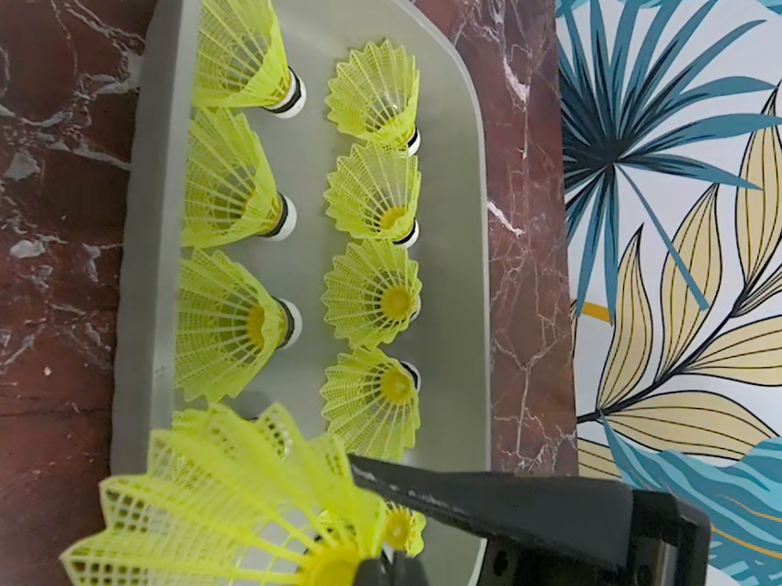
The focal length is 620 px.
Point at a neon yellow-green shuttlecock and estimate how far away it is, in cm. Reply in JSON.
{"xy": [373, 277], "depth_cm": 38.8}
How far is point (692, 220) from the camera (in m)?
0.715
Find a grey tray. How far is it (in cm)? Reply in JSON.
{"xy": [336, 6], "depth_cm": 36.9}
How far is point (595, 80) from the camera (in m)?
0.799
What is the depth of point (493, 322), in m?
0.577
